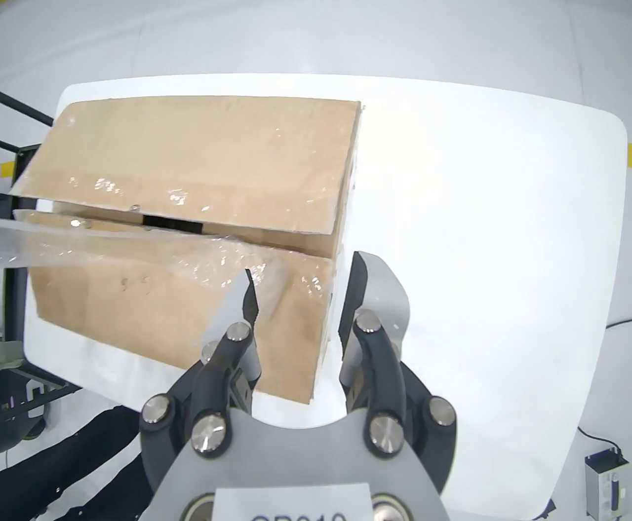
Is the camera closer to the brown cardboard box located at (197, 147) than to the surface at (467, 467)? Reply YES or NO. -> YES.
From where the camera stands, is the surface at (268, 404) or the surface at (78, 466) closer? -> Looks like the surface at (268, 404).
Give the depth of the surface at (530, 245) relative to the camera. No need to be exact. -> 12 in.
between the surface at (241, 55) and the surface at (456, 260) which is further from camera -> I'd go with the surface at (241, 55).
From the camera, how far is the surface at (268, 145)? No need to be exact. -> Roughly 7 in.
